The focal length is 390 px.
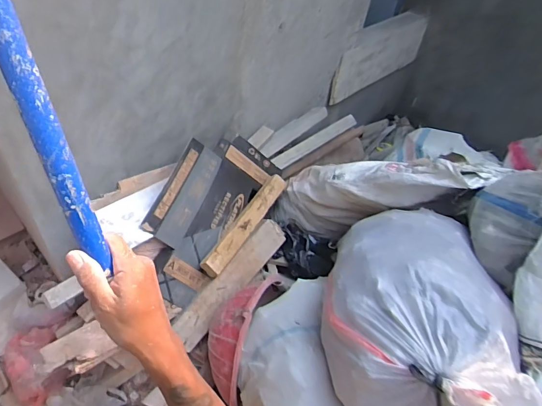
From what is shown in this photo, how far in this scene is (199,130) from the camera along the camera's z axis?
1.41 m

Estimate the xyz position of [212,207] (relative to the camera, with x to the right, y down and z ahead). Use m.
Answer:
(-0.196, 0.015, 1.282)

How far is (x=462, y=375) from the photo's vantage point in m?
0.71

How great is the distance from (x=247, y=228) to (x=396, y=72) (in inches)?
58.65

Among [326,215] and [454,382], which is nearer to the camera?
[454,382]

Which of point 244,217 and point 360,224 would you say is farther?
point 244,217

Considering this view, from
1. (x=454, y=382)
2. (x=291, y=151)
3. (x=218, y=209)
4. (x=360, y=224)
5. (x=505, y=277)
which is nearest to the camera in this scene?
(x=454, y=382)

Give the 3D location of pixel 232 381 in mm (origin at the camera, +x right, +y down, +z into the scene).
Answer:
(-101, 462, 995)

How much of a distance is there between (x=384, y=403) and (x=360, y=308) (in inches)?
6.83

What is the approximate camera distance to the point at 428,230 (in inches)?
37.55

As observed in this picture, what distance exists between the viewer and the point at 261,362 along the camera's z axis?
92.2 centimetres

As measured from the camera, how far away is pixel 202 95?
1.33 metres

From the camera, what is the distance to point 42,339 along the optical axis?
124.1 centimetres

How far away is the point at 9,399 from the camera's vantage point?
1.26m

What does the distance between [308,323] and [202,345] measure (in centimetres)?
36.9

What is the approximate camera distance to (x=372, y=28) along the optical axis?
79.58 inches

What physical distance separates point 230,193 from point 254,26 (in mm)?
584

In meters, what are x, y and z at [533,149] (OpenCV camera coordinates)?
(1.021, -0.210, 1.682)

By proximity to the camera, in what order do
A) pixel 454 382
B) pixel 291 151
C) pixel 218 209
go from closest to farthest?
pixel 454 382
pixel 218 209
pixel 291 151

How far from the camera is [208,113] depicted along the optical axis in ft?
4.61

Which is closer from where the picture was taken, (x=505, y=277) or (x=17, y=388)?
(x=505, y=277)

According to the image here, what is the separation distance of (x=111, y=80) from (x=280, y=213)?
2.428ft

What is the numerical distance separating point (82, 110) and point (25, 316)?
2.881ft
